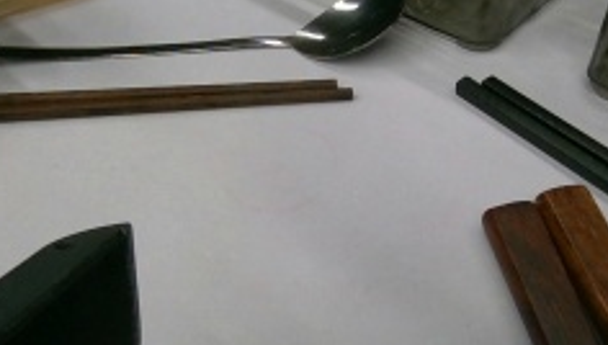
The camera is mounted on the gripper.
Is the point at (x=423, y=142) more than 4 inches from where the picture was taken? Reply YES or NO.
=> YES
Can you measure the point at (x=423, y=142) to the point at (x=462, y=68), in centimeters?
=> 4.4 centimeters or so.
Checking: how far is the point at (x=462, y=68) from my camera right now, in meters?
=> It's 0.216 meters away.
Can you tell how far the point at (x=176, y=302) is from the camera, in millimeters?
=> It's roughly 161 millimeters from the lens.
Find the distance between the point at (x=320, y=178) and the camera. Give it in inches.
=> 7.3 inches from the camera.
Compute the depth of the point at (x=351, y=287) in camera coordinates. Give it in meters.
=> That's 0.156 meters.
